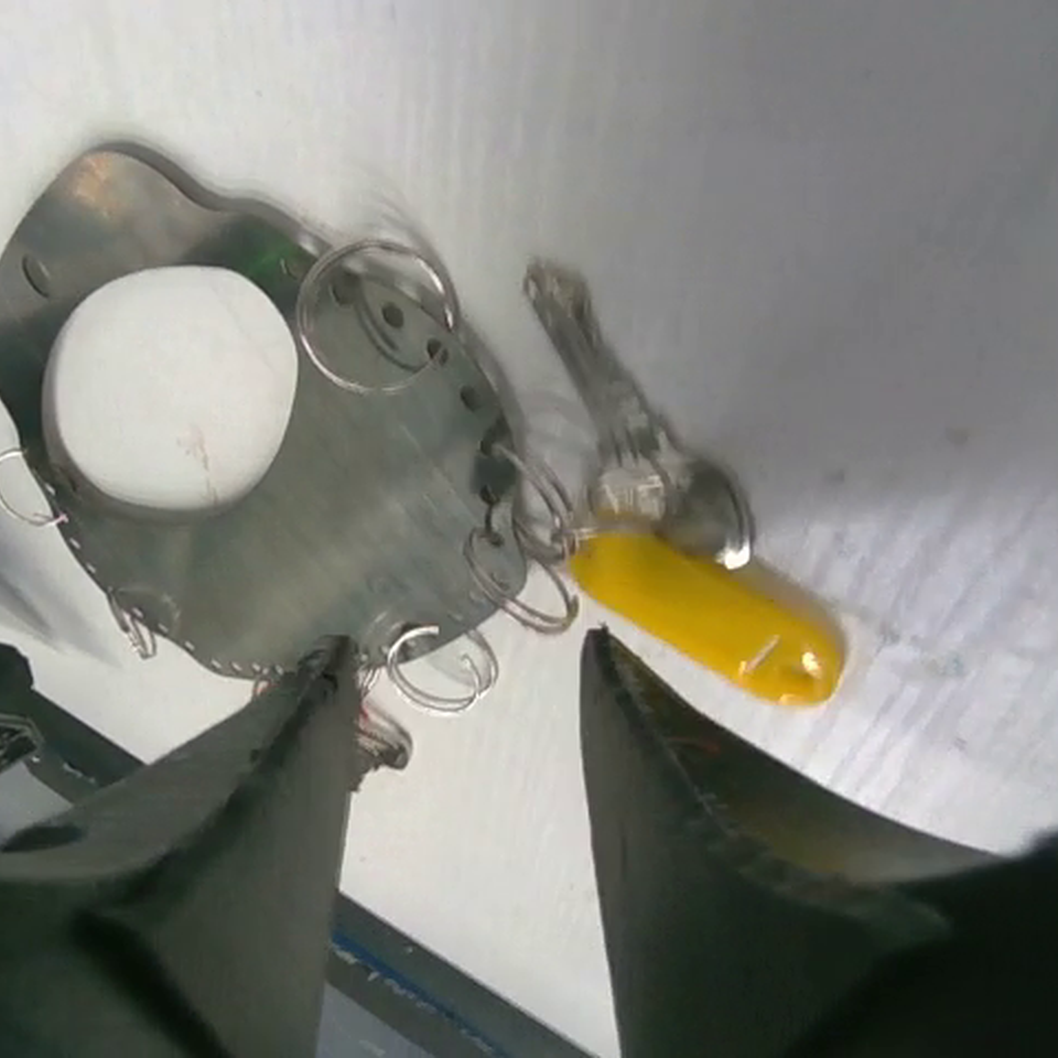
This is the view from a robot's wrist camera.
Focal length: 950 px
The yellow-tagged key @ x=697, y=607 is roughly 15 mm across.
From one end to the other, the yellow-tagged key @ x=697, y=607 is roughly 45 mm.
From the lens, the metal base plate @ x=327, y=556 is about 211 mm away.
